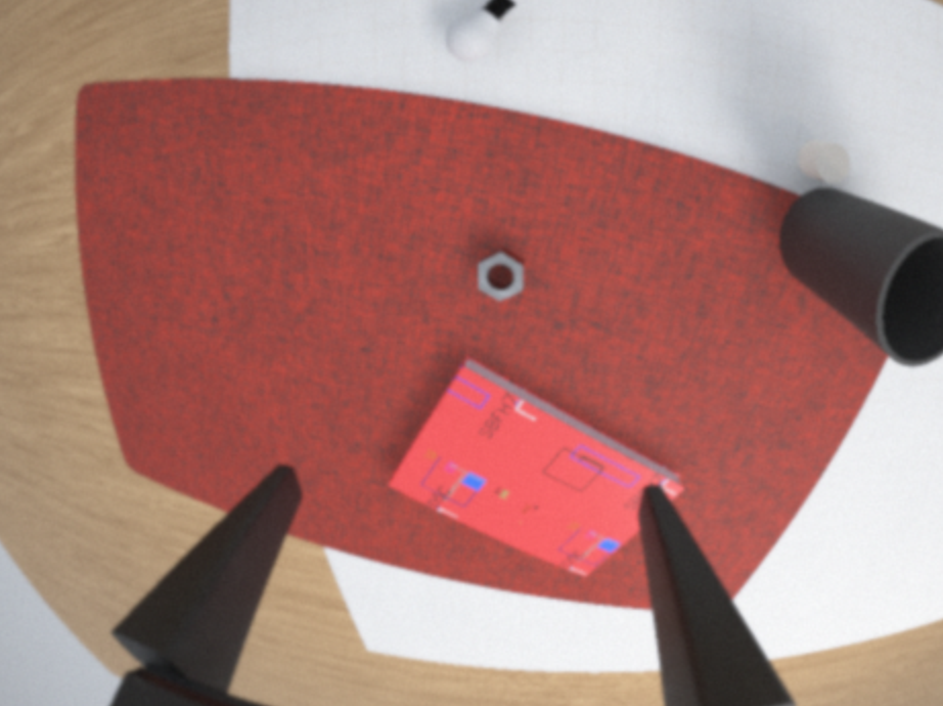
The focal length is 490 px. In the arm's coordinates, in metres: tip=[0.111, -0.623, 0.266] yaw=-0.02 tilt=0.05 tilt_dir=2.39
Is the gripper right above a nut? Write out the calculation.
Nut: pixel (496, 285)
Spot straight below the gripper: (513, 291)
Offset right in the image: about -0.011 m
Offset up in the image: about 0.001 m
Image right, in the arm's axes = (cos(yaw), sin(yaw)) = (cos(-0.02), sin(-0.02)) = (1.000, -0.020)
Image up, in the arm's axes = (-sin(yaw), cos(yaw)) = (0.020, 1.000)
Move = offset right * image right + offset up * image up = -0.011 * (1.000, -0.020) + 0.001 * (0.020, 1.000) = (-0.011, 0.001) m
Goal = tip + move = (0.111, -0.623) + (-0.011, 0.001) = (0.100, -0.622) m
Distance to move = sqrt((-0.011)^2 + 0.001^2) = 0.011 m
Lined up (within 0.02 m)? 0.011 < 0.02, so yes
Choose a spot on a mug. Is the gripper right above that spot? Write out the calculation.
Mug: pixel (864, 260)
Spot straight below the gripper: (513, 291)
Offset right in the image: about 0.164 m
Offset up in the image: about 0.054 m
Image right, in the arm's axes = (cos(yaw), sin(yaw)) = (cos(-0.02), sin(-0.02)) = (1.000, -0.020)
Image up, in the arm's axes = (-sin(yaw), cos(yaw)) = (0.020, 1.000)
Move = offset right * image right + offset up * image up = 0.164 * (1.000, -0.020) + 0.054 * (0.020, 1.000) = (0.165, 0.051) m
Goal = tip + move = (0.111, -0.623) + (0.165, 0.051) = (0.276, -0.572) m
Distance to move = sqrt(0.165^2 + 0.051^2) = 0.173 m
Lined up (within 0.02 m)? 0.173 >= 0.02, so no
